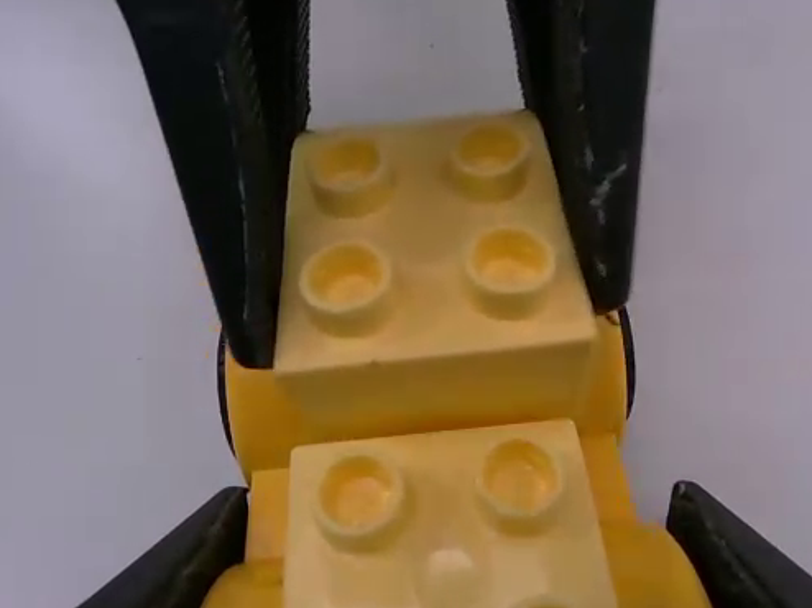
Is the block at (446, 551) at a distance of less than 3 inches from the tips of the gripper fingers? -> Yes
